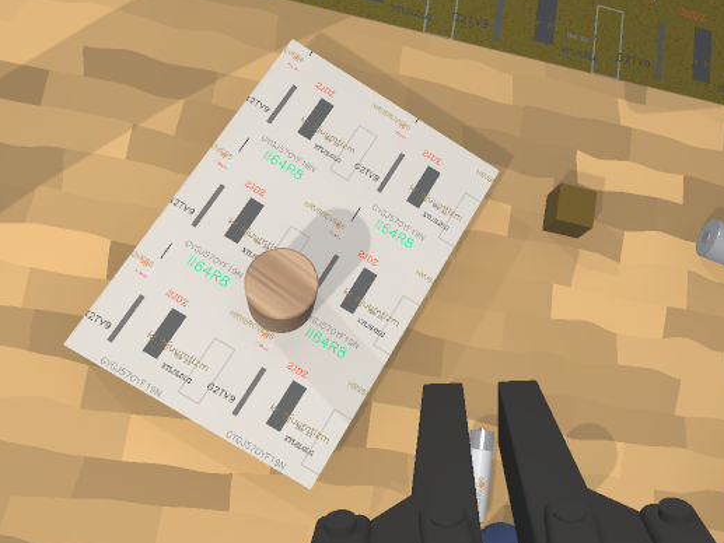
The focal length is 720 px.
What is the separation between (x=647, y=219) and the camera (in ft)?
1.51

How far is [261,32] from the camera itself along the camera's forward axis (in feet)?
1.51

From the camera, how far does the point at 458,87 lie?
1.530 feet

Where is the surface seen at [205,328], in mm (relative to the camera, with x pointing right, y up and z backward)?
(-81, -30, -387)

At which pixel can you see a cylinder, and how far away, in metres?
(280, 288), 0.348 metres

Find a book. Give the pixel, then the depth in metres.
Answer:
(315, 200), 0.409 metres

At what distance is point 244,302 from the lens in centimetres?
39.2

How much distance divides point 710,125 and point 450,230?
218mm

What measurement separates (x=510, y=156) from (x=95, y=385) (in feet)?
0.92

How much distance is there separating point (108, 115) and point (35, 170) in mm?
50

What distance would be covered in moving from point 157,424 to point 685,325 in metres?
0.33

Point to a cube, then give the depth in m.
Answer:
(569, 210), 0.430 m

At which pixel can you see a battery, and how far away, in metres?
(482, 465), 0.399 metres

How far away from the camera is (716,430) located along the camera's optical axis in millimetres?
433

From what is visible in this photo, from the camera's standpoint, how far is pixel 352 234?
1.336 ft

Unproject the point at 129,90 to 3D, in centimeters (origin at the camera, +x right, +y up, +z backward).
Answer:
(-13.5, 10.6, -44.1)

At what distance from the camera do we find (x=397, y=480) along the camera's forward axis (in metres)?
0.41

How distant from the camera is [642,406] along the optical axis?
43.2cm
